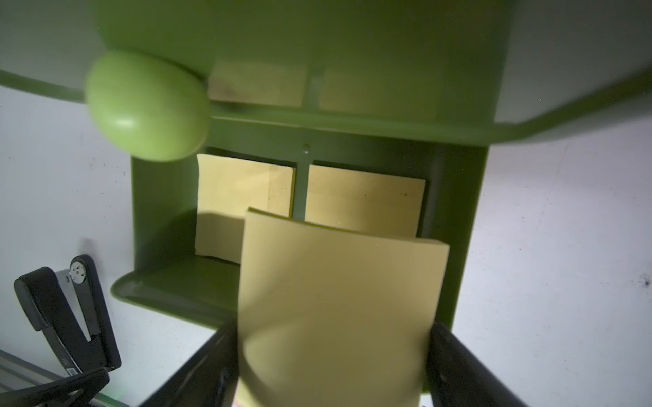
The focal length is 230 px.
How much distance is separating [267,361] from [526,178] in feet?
0.798

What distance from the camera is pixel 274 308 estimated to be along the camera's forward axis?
77 millimetres

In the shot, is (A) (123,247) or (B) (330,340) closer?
(B) (330,340)

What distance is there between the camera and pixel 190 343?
11.02 inches

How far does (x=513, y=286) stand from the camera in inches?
8.16

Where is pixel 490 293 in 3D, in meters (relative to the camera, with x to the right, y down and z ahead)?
(0.151, 0.078, 0.211)

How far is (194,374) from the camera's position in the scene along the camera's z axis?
0.068 meters

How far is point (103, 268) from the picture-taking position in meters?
0.307

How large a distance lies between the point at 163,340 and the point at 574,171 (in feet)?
1.536

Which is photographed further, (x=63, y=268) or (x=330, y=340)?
(x=63, y=268)

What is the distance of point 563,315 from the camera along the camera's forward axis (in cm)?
20.0

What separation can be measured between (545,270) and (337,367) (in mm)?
227

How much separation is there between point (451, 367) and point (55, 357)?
1.503 feet

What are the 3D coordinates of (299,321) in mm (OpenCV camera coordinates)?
(-9, 37, 76)

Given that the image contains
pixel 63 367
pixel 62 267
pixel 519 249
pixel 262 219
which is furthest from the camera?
pixel 62 267

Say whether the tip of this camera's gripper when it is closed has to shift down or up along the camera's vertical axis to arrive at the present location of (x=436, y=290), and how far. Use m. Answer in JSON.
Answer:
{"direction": "up", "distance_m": 0.023}

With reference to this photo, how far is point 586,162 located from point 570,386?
0.602ft

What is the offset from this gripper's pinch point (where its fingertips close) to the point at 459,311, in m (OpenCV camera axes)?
(0.125, 0.046, 0.122)

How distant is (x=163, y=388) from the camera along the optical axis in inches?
2.48

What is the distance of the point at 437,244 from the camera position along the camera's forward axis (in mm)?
75

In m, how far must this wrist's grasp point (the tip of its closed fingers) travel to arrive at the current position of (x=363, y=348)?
0.023

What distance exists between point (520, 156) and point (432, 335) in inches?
7.67

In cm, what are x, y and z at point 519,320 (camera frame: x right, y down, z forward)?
(17.5, 10.0, 20.7)

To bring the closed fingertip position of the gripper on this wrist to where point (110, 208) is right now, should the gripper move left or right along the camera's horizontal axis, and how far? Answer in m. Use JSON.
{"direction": "left", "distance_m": 0.283}

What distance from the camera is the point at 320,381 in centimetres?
7.8

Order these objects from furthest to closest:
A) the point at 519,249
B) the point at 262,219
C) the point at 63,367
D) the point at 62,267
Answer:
1. the point at 62,267
2. the point at 63,367
3. the point at 519,249
4. the point at 262,219

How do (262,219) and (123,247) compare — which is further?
(123,247)
